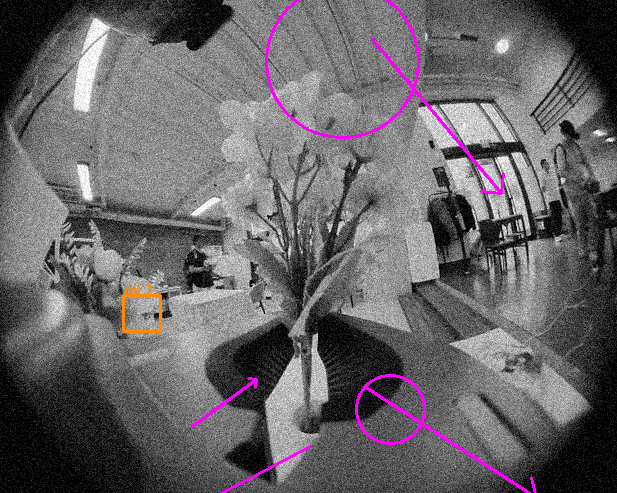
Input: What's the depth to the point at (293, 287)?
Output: 10.0 centimeters
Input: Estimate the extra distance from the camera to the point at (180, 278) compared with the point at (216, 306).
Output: 215.6 centimeters
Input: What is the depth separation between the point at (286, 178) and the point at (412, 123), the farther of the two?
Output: 142.3 centimeters
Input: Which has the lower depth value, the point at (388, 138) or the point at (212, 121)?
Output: the point at (388, 138)
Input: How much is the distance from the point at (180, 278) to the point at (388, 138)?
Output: 499.0 centimeters
